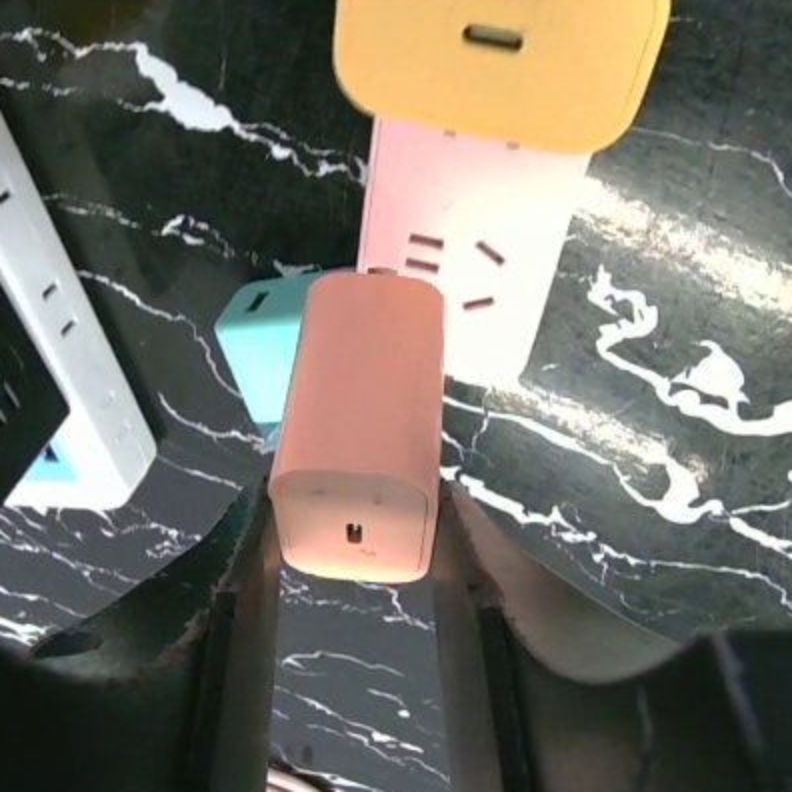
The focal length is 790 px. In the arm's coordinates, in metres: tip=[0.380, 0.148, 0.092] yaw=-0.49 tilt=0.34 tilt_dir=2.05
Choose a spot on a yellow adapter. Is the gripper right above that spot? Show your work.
Yellow adapter: at (495, 29)
Going straight down, the gripper lands at: (358, 500)
Error right in the image ≈ 0.017 m
Error up in the image ≈ 0.081 m
Image right, in the arm's axes = (cos(yaw), sin(yaw)) = (cos(-0.49), sin(-0.49)) = (0.882, -0.471)
Image up, in the arm's axes = (-sin(yaw), cos(yaw)) = (0.471, 0.882)
Move = error right · image right + error up · image up = 0.017 · (0.882, -0.471) + 0.081 · (0.471, 0.882) = (0.053, 0.063) m
Target = tip + move = (0.380, 0.148) + (0.053, 0.063) = (0.433, 0.211) m
Distance to move = √(0.053² + 0.063²) = 0.082 m
Lined up (within 0.02 m)? 0.082 ≥ 0.02, so no
